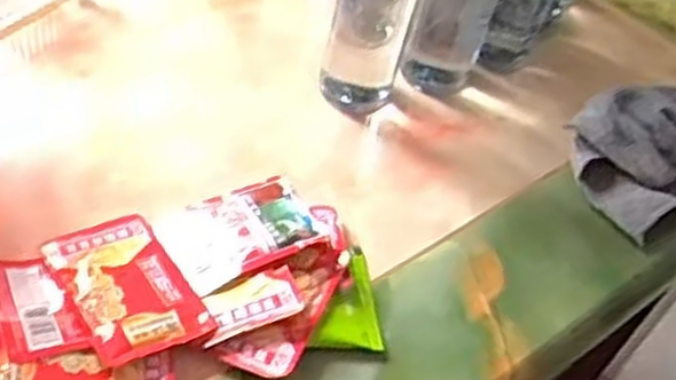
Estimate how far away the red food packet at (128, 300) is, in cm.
50.0
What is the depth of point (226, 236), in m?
0.531
